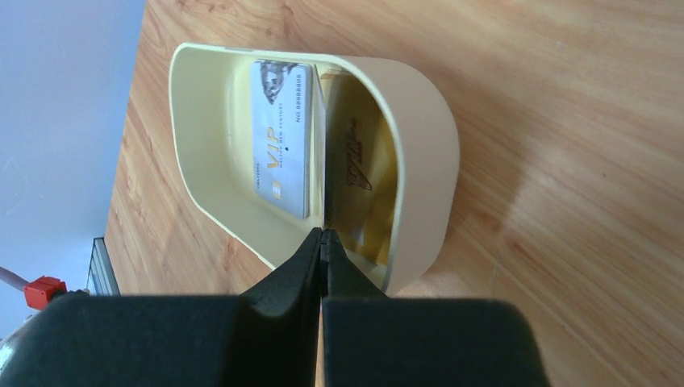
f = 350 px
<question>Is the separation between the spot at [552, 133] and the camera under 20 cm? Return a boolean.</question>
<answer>true</answer>
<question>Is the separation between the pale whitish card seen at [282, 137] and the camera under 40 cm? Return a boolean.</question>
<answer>true</answer>
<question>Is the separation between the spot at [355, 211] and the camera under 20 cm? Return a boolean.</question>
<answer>true</answer>
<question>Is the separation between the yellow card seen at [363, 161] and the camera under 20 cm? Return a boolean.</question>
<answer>true</answer>
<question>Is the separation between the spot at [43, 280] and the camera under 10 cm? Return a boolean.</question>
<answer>false</answer>
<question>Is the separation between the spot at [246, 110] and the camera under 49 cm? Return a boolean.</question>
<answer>true</answer>
